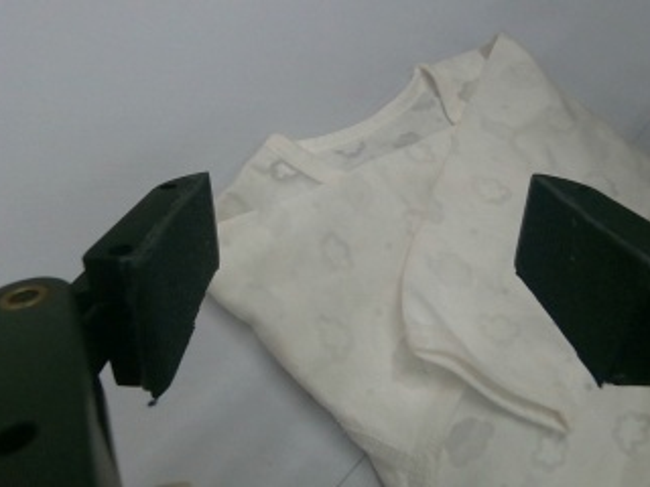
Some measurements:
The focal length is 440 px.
Using depth, how far is point (273, 222) from point (19, 339)? A rough figure will do.
About 13cm
I need to know if point (196, 39) is closer than 10cm to the camera.
No
Please report the distance between the lens and point (354, 45). A rough figure will do.
About 26cm
In this image, is point (19, 339) over 8.2cm away from the camera?
No
For this image, determine the depth of point (405, 246). A rough figure will do.
About 19cm
